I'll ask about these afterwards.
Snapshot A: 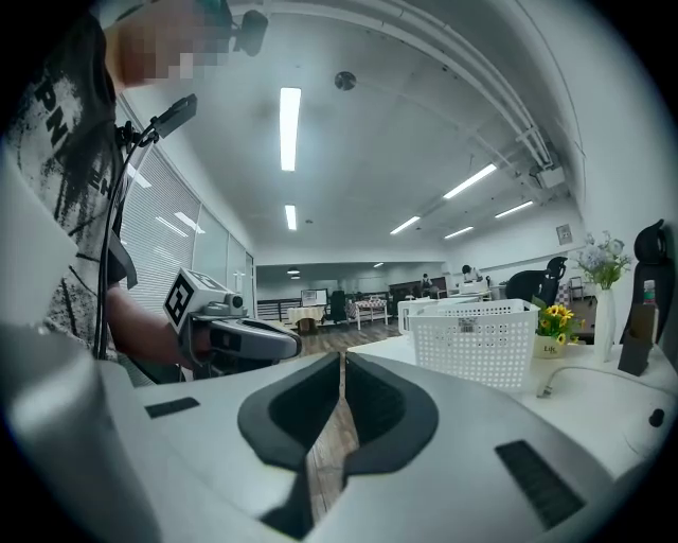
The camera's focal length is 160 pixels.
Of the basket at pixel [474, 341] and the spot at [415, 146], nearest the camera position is the basket at pixel [474, 341].
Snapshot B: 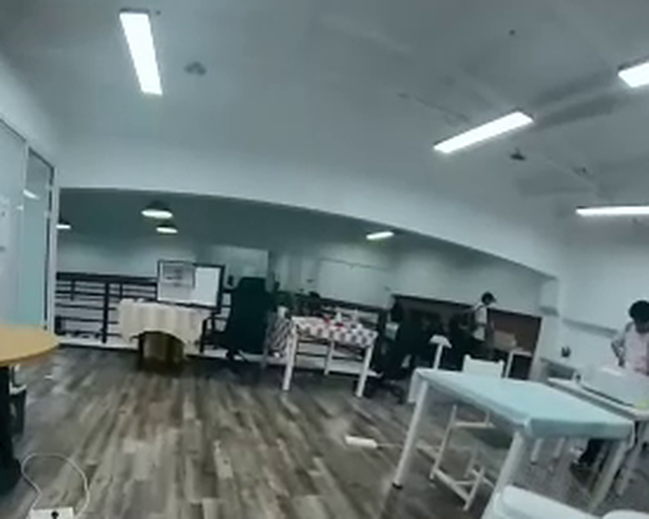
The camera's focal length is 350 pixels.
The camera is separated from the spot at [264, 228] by 5.48 metres.
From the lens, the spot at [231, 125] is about 4.56 metres away.
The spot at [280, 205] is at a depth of 4.82 metres.
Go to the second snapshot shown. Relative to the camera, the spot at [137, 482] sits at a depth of 1.41 metres.
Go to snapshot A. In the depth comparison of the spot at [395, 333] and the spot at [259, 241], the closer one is the spot at [395, 333].
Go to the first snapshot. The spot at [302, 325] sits 4.58 metres from the camera.
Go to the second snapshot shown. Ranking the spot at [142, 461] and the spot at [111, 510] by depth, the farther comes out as the spot at [142, 461].
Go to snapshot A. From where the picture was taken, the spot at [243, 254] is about 3.65 metres away.
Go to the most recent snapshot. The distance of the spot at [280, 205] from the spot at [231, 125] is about 1.18 metres.
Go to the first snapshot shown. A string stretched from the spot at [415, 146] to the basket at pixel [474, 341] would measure 3.62 metres.
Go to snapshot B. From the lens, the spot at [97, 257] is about 4.65 metres away.
